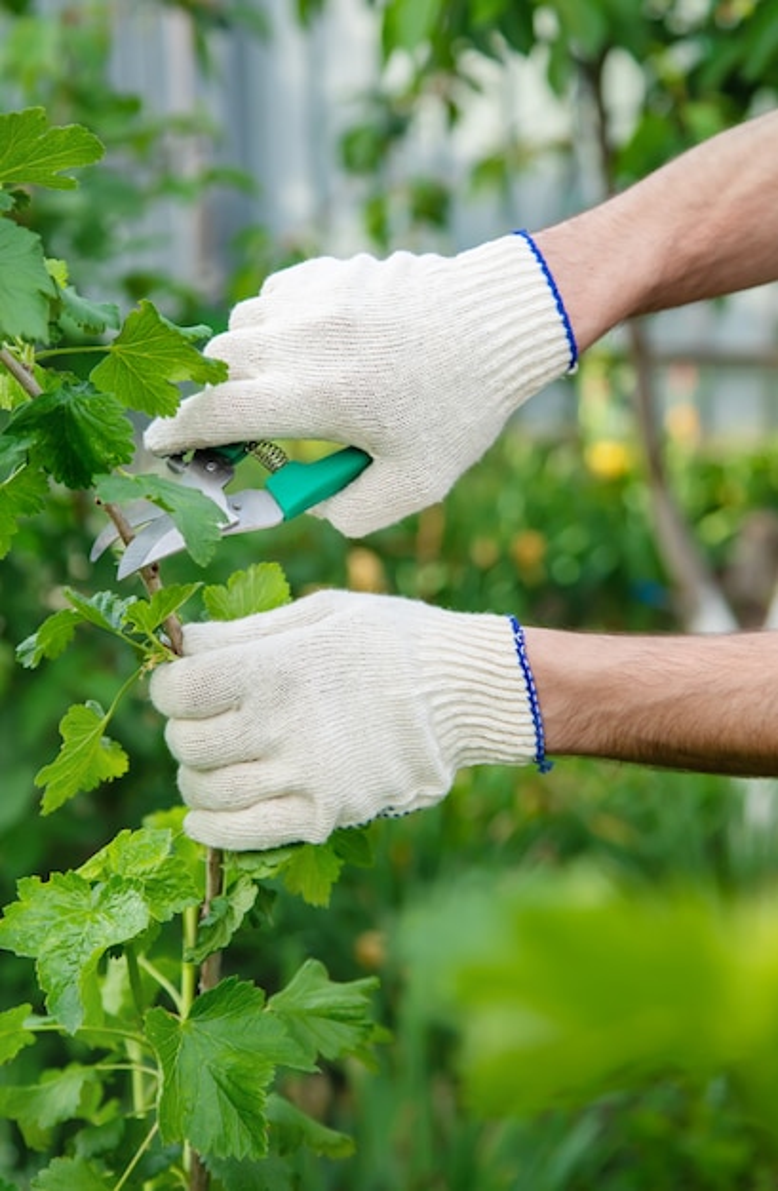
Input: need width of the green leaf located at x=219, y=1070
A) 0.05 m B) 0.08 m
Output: B)
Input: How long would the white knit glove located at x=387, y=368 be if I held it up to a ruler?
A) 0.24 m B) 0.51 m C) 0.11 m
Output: A)
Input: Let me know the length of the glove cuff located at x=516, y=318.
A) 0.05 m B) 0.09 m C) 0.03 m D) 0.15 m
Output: B)
